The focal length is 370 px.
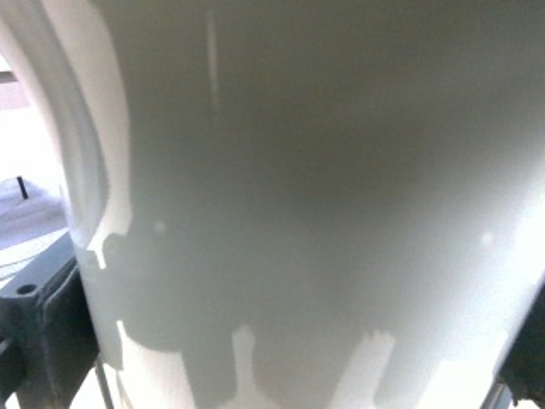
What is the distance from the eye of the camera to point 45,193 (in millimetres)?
1887

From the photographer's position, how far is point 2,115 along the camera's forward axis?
114.5 cm

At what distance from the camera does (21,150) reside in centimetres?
122.2

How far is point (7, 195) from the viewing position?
1852 mm

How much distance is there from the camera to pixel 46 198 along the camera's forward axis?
1838 mm
